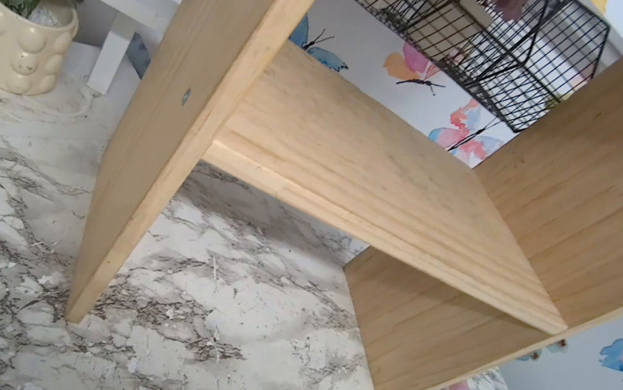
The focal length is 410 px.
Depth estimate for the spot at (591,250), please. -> 17.3 inches
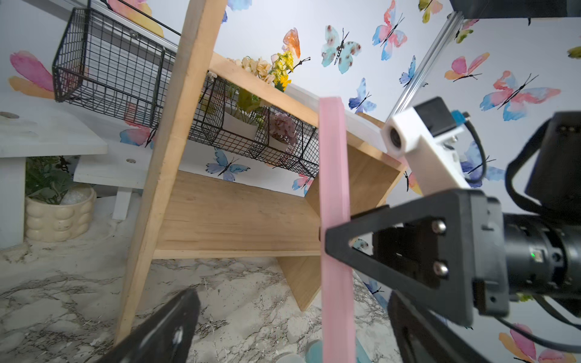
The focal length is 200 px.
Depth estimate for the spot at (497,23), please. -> 25.3 inches
